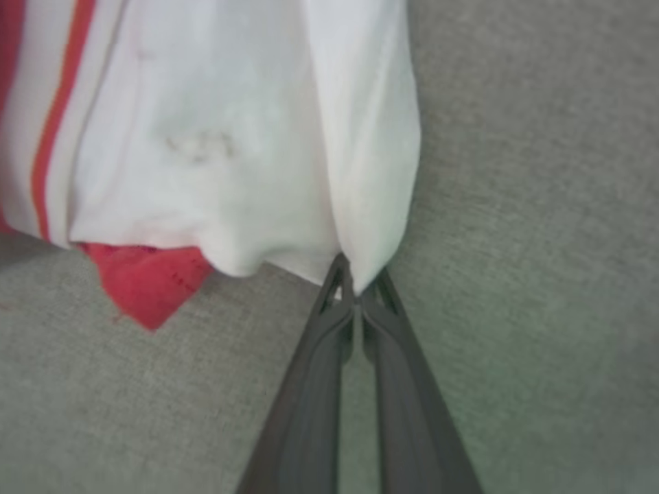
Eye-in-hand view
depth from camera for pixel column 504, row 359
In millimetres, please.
92

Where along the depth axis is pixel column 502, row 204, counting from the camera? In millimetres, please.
84

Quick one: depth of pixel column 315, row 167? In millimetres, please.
80

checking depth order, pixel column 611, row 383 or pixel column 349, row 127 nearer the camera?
pixel column 349, row 127

